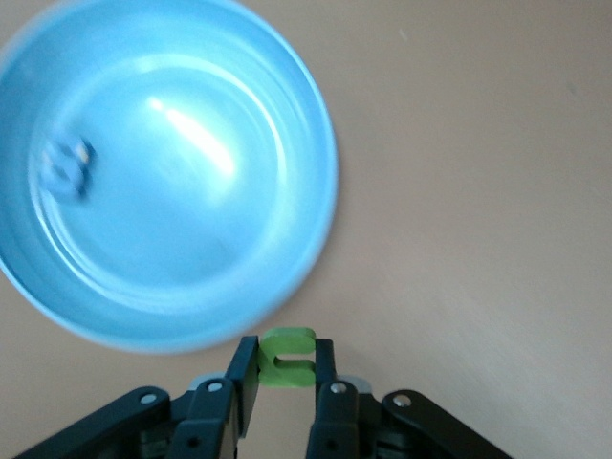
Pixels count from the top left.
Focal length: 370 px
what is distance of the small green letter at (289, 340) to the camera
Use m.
0.150 metres.
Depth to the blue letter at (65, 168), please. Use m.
0.215 metres.
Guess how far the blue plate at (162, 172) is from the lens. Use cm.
22.3 centimetres.
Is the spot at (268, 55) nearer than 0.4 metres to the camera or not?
Yes.
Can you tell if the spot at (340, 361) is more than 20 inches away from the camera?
No.
